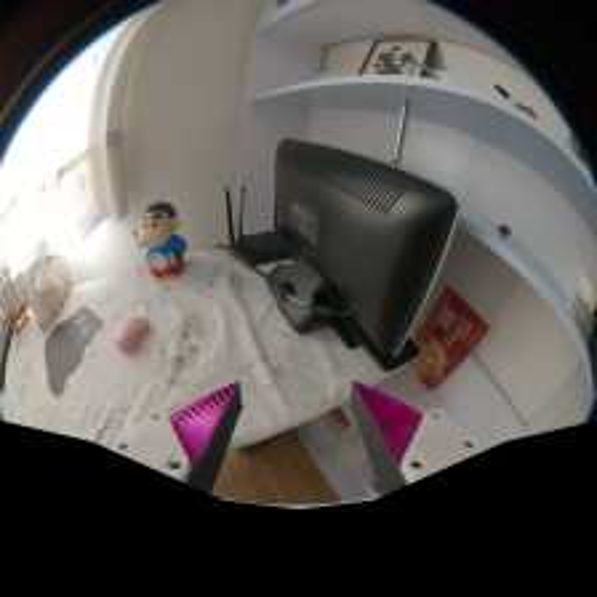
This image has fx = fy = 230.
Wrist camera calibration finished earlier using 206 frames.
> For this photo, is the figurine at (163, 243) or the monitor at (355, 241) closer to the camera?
monitor
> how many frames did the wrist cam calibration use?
206 frames
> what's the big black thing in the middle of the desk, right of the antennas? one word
Monitor
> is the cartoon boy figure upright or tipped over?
It's standing upright.
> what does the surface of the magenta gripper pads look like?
They have a ridged, ribbed texture.
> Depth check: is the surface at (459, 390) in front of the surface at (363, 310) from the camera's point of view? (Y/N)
N
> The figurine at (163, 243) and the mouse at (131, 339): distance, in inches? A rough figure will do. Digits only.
11
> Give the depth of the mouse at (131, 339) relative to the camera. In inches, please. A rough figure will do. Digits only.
17
